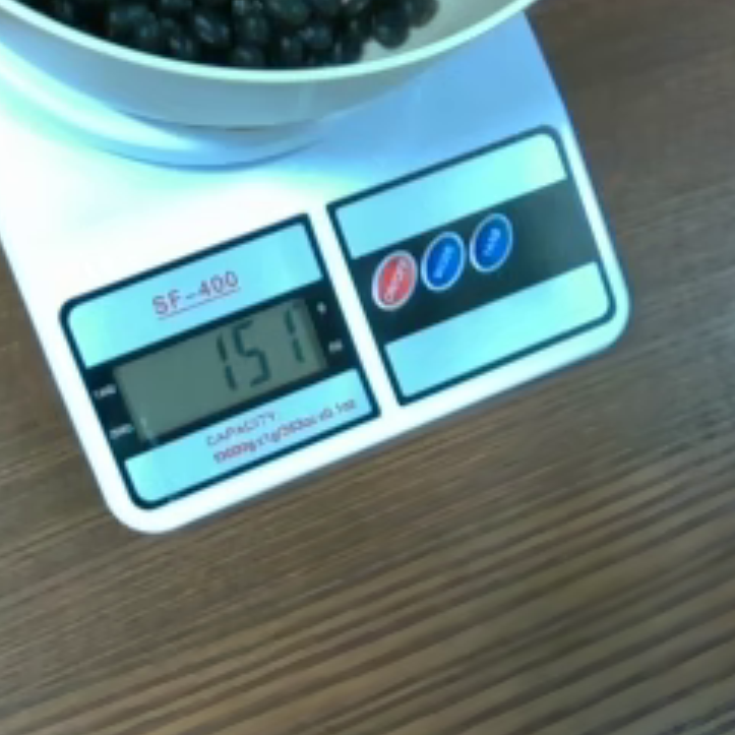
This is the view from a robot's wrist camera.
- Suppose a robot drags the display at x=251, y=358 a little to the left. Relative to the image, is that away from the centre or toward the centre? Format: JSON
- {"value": "away from the centre"}
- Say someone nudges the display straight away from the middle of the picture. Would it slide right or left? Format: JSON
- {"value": "left"}
